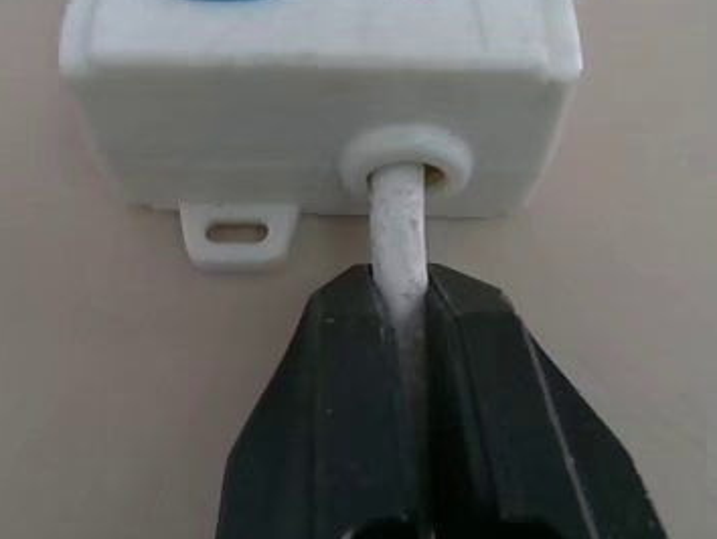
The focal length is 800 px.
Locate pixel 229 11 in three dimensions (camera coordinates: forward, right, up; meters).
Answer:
(0.089, -0.015, 0.030)

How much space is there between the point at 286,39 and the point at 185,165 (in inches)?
0.92

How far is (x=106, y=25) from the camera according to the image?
0.089m

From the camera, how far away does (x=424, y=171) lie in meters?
0.101

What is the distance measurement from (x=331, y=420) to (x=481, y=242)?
0.180 feet

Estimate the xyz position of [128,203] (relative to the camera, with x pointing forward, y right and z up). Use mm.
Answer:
(119, -35, 10)

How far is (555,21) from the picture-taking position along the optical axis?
90 mm

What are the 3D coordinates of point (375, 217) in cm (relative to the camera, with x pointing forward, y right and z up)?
(9.7, 0.2, 0.6)

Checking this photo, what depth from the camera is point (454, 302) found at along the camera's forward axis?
0.085m

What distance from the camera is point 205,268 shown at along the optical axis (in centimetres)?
11.4

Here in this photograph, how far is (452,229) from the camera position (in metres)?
0.116

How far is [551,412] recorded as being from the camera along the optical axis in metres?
0.069

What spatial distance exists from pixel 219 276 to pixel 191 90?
3.3cm

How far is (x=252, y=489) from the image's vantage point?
0.064 m

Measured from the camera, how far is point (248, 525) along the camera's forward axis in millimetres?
62

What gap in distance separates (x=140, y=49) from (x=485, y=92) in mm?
39
